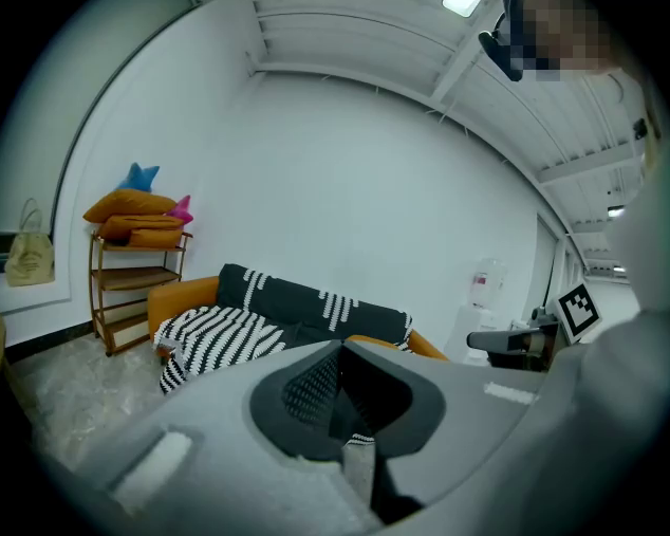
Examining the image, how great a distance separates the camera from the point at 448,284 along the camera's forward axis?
124.8 centimetres

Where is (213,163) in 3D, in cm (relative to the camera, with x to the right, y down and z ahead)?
(-111.4, -95.4, 109.7)

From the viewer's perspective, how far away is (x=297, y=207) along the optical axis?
116.7 cm

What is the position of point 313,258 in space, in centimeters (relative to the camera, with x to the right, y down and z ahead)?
(-16.3, -7.2, 118.9)

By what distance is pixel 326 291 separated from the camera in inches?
47.22

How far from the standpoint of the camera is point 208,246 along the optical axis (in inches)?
45.11

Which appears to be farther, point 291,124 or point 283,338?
point 291,124

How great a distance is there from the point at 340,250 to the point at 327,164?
0.720 metres

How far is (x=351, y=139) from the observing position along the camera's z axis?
45.76 inches

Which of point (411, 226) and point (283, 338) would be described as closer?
point (283, 338)

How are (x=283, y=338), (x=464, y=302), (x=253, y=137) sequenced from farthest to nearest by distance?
(x=464, y=302) → (x=253, y=137) → (x=283, y=338)

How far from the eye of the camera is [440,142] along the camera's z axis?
119.4 cm

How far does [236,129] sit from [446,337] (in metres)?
2.835

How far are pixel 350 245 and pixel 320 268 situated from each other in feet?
0.921

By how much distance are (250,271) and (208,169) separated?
1058 mm

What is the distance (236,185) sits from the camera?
1.124 m

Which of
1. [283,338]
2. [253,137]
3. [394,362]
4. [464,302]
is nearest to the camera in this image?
[394,362]

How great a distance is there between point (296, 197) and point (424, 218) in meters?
1.071

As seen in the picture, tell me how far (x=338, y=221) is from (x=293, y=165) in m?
0.609

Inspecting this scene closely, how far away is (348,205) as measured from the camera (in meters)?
1.186

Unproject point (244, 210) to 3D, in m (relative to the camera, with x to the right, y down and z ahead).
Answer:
(-0.726, -0.456, 1.142)

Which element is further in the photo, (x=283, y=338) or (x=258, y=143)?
(x=258, y=143)

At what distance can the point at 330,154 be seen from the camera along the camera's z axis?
116.0 centimetres
